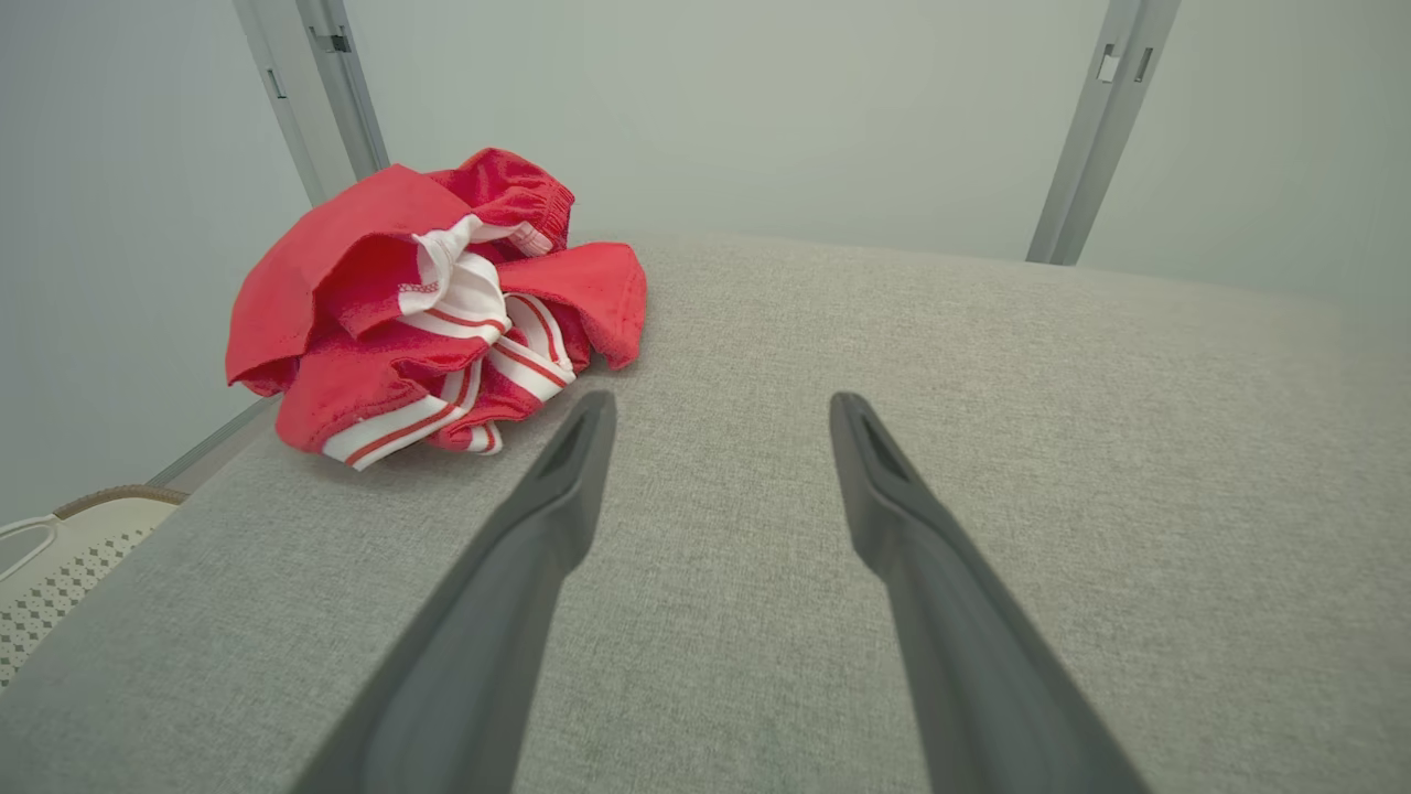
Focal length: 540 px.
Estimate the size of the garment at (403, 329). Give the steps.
Real size ≈ 19.4 cm
Edges: (279, 412), (566, 223)
Size in pixels = sqrt((566 - 279)^2 + (412 - 223)^2) = 344 px
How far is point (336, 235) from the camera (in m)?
0.249
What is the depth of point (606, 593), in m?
0.194
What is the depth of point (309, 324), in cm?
23.0
